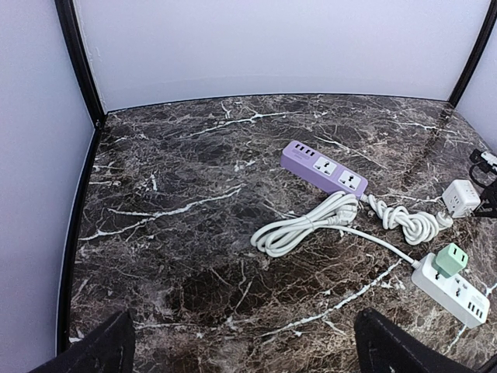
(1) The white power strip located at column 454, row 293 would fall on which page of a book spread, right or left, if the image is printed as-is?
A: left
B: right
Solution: B
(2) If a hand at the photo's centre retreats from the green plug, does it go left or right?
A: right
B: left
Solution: B
